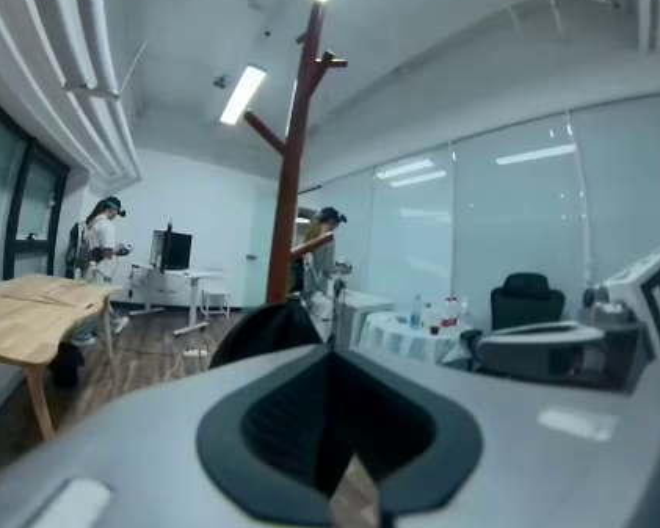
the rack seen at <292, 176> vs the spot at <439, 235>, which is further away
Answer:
It would be the spot at <439, 235>.
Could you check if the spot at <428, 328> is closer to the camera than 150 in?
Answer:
Yes
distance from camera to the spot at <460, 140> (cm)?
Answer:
Roughly 208.8 cm from the viewpoint.
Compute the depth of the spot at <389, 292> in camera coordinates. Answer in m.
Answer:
It's roughly 2.767 m from the lens.
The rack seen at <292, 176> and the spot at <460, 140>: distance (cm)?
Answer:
Close to 250.2 cm.
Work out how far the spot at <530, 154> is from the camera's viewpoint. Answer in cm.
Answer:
Its depth is about 155.9 cm.
